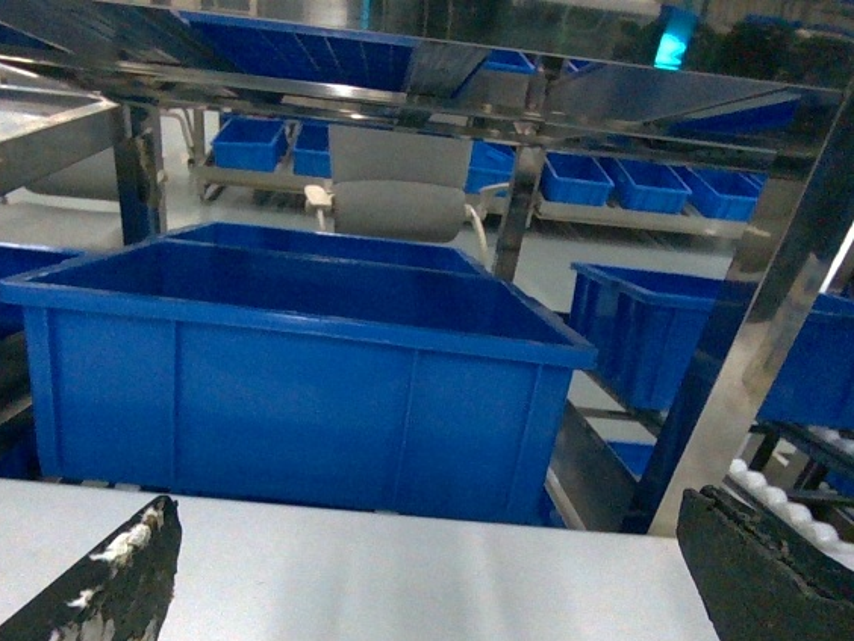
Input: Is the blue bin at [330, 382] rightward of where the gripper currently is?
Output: no
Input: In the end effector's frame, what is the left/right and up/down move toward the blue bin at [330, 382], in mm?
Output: It's 49 mm to the left and 179 mm down in the gripper's frame.
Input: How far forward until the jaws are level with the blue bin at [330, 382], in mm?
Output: Close to 337 mm.
